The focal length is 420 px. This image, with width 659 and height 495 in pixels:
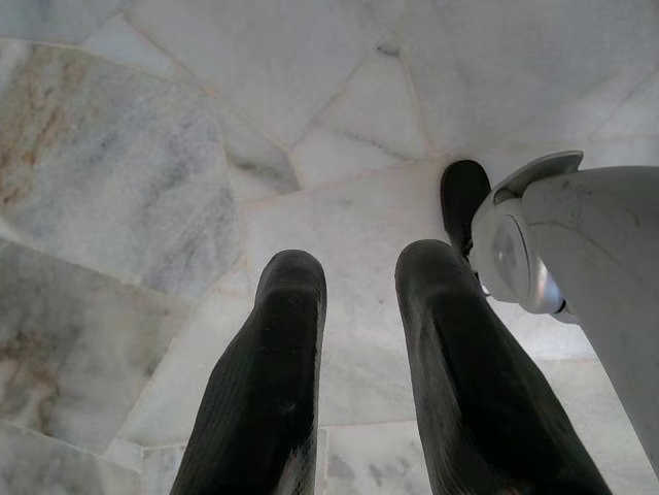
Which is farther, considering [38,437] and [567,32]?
[38,437]

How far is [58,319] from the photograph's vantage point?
70.9cm

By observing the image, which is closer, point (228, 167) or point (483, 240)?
point (483, 240)

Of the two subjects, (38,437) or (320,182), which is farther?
(38,437)

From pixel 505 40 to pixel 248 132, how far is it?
1.279ft

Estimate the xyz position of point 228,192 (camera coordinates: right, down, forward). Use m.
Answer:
(-0.166, -0.089, 0.649)

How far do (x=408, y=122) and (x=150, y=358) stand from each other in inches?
22.55

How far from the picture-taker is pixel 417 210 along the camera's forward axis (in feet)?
2.054

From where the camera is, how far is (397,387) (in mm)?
680

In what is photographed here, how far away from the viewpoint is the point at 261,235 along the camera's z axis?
2.148 ft

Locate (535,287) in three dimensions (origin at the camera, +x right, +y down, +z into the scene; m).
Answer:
(0.120, 0.022, 0.246)

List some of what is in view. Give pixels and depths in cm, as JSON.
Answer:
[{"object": "pale marble tiles", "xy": [154, 155], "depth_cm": 65.0}]

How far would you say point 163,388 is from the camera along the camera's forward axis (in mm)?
718

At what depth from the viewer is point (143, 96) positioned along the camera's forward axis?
637mm

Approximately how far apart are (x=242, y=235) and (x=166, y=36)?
1.049ft

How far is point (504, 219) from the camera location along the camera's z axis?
0.283 m

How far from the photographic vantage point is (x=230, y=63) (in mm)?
616

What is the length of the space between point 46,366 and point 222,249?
1.286 ft
